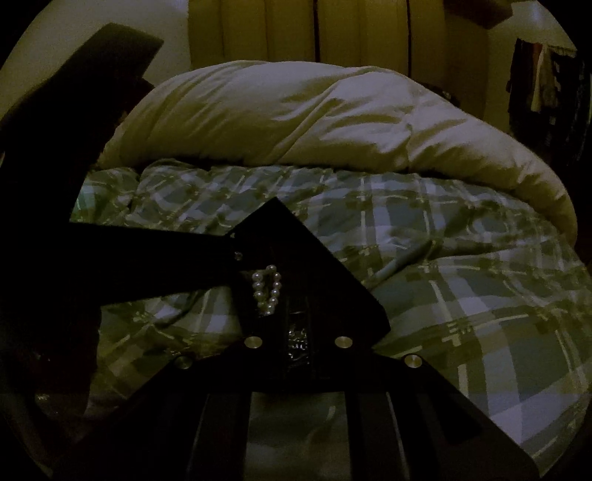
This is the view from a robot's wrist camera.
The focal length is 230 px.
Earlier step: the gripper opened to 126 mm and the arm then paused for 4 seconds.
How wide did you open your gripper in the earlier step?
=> I opened my gripper to 126 mm.
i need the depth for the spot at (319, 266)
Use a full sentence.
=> The photo places the spot at (319, 266) at a depth of 7.4 in.
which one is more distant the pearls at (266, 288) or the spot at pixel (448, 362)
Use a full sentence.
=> As for the pearls at (266, 288) and the spot at pixel (448, 362), the farther away is the pearls at (266, 288).
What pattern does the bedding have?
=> A plaid check pattern
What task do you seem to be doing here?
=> Handling a string of pearly beads
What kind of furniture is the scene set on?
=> A bed
